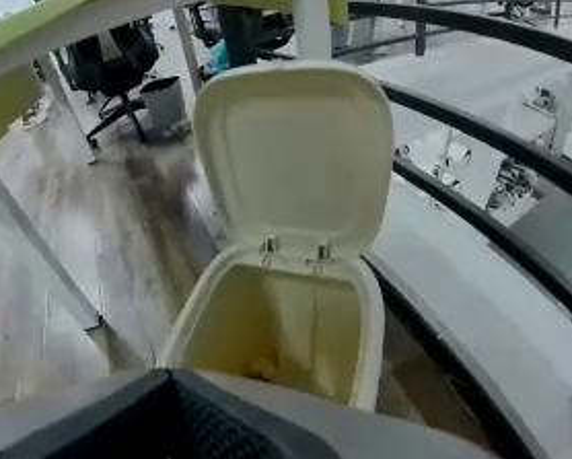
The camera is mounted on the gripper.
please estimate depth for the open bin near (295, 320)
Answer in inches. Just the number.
20.4
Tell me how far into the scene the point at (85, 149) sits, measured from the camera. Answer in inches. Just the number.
56.1
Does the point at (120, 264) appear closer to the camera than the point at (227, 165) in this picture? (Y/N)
N.
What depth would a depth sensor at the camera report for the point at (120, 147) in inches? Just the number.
62.1
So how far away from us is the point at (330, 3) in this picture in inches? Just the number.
20.9
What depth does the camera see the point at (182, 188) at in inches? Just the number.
48.3
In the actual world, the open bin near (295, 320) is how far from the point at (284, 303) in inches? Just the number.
1.8
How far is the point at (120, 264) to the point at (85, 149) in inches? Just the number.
36.8
